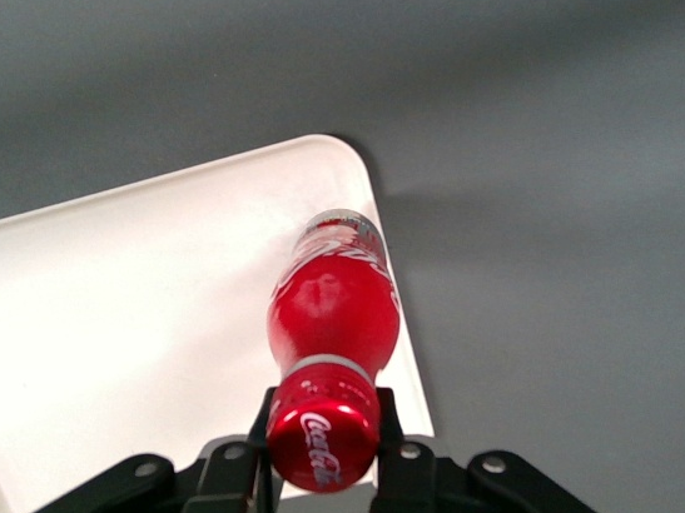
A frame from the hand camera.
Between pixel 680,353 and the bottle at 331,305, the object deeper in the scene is pixel 680,353.
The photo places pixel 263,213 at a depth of 0.342 m.
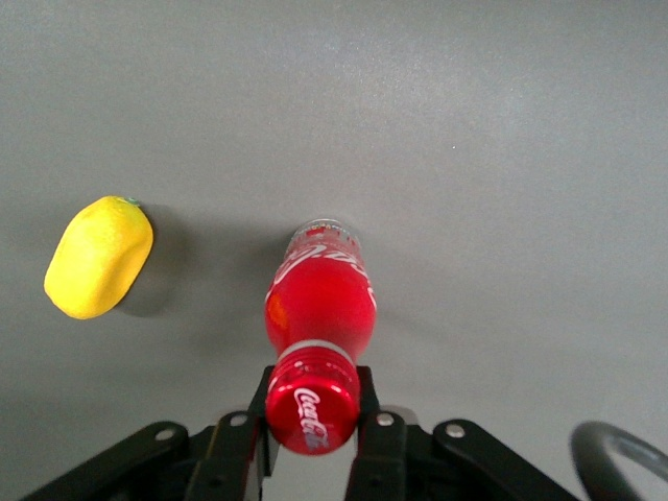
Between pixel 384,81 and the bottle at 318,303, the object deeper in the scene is pixel 384,81.
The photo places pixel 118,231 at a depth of 0.234 m.
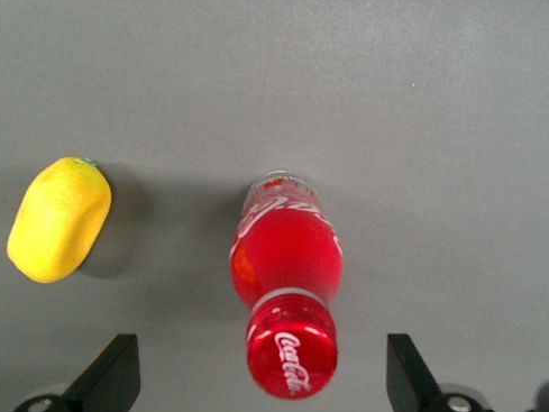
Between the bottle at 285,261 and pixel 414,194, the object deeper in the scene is pixel 414,194.
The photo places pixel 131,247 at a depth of 0.301 m.
